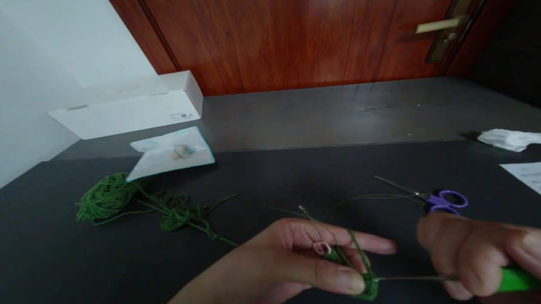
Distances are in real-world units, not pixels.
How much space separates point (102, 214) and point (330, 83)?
78.2cm

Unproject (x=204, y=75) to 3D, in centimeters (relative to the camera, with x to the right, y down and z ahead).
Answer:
(-24.3, -37.4, 67.2)

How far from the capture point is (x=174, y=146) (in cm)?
44.1

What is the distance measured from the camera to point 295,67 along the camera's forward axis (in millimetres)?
638

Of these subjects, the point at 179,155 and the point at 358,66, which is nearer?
the point at 179,155

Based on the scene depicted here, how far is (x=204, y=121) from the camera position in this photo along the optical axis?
607mm

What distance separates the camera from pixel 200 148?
18.00 inches

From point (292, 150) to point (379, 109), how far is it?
0.298 metres

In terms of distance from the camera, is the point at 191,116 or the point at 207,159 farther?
the point at 191,116

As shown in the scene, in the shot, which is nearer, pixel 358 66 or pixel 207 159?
pixel 207 159

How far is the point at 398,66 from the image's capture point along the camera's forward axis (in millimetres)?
618

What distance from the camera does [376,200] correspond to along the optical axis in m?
0.305

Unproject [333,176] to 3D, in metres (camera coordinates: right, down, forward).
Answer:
(0.112, 0.056, 0.354)

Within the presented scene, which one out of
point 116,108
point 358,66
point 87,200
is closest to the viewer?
point 87,200

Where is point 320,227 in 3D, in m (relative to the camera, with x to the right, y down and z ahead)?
(0.042, 0.082, 0.172)

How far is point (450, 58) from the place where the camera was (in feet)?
1.885

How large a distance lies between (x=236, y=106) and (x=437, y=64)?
0.699 m

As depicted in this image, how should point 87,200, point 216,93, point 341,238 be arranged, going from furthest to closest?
point 216,93
point 87,200
point 341,238

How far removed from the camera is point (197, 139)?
473mm

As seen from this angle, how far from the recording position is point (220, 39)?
0.558 m

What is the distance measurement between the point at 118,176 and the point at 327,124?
0.457 m

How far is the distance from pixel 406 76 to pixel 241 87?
0.599 m

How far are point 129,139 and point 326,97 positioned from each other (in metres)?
0.649
